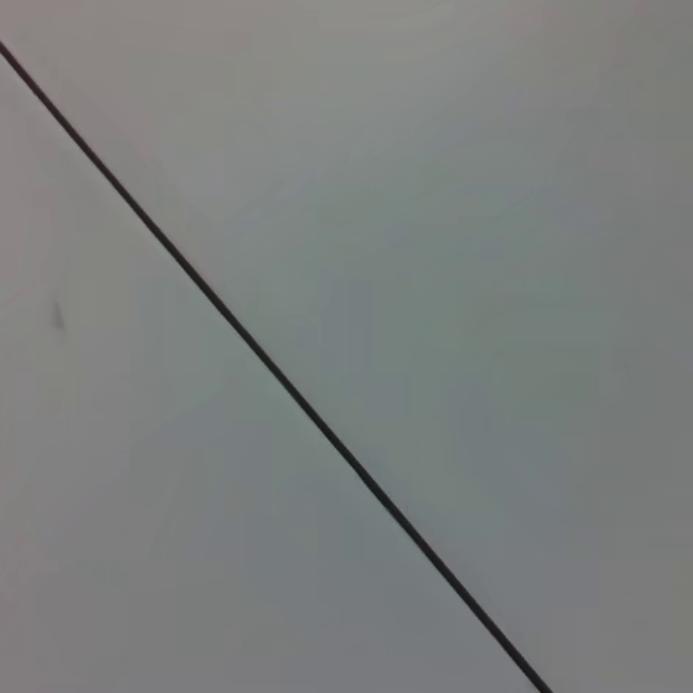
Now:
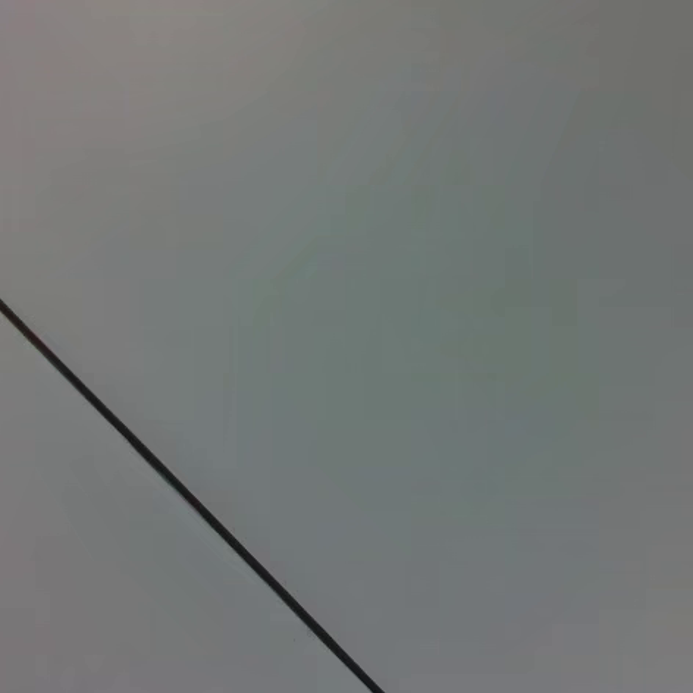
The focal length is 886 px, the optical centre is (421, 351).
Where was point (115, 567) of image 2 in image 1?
[342, 601]
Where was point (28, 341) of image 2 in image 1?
[271, 373]
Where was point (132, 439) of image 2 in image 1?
[363, 475]
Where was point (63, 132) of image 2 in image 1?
[311, 175]
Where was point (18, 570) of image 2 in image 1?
[251, 595]
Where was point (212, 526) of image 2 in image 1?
[436, 568]
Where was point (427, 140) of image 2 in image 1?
[670, 186]
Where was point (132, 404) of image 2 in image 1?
[364, 440]
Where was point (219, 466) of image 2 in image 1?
[446, 508]
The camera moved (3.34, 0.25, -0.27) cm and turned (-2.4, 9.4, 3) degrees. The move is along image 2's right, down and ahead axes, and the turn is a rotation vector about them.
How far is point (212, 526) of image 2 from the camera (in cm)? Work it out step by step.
In image 1: (436, 568)
Lens distortion: small
Without the rotation = (436, 568) rotated by (2.4, -9.4, -3) degrees = (301, 534)
Disparity in x = 301 - 212 = 89 px
Pixels from centre = 301 - 421 = -120 px
Depth = (focal length * move right - pixels from centre * move ahead) / disparity = (886 * 3.34 - (-120) * (-0.27)) / 89 = (2959.24 - 32.4) / 89 = 2926.84 / 89 = 32.9 cm
